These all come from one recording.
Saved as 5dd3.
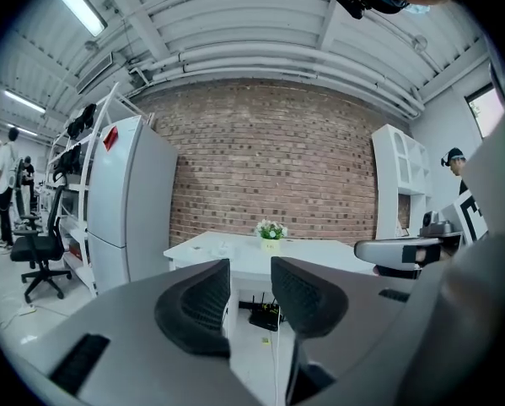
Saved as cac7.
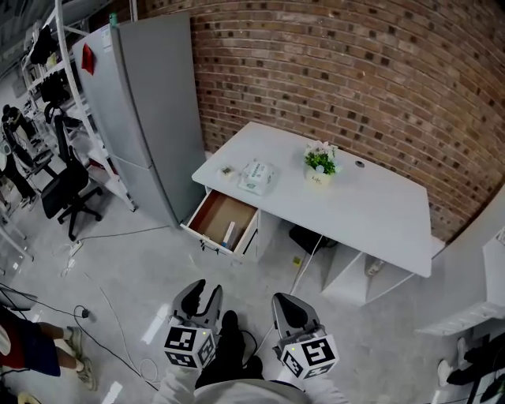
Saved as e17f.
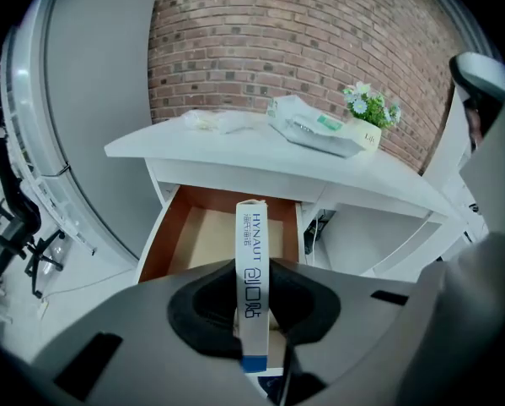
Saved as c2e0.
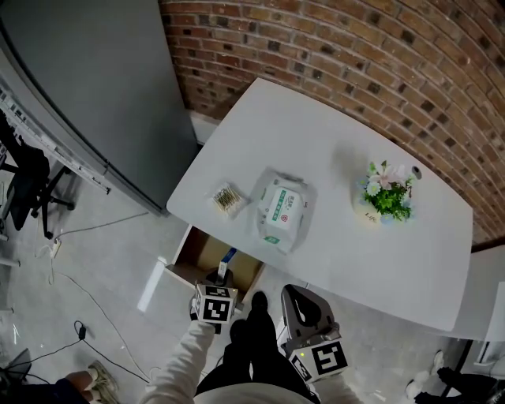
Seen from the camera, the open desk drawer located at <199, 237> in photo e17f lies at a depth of 31.8 centimetres.
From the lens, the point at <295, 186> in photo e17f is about 19.1 centimetres away.
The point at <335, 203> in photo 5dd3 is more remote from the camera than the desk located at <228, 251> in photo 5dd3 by 53.8 centimetres.
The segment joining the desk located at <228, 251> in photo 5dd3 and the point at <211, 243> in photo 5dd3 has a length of 26.6 centimetres.
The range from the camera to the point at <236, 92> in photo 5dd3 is 113.9 centimetres.
